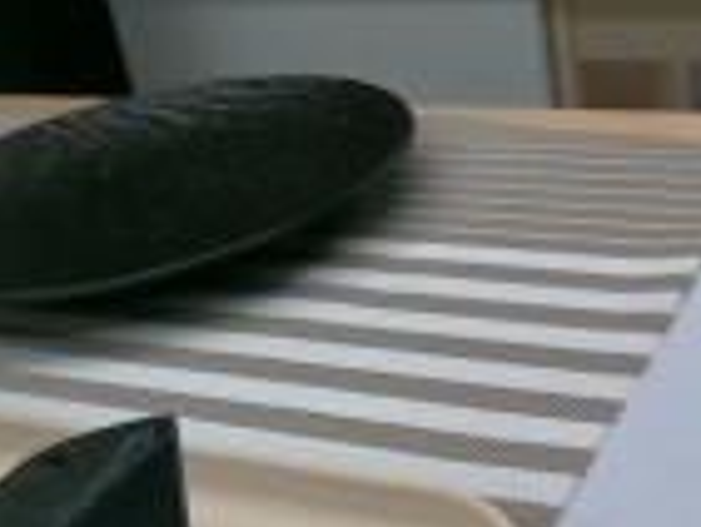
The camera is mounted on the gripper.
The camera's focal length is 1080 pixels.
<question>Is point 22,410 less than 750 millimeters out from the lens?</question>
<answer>yes</answer>
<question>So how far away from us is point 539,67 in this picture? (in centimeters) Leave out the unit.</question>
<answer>155.2</answer>
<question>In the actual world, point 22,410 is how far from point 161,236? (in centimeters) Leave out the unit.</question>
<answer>9.9</answer>
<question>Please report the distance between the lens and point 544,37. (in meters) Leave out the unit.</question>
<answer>1.528</answer>
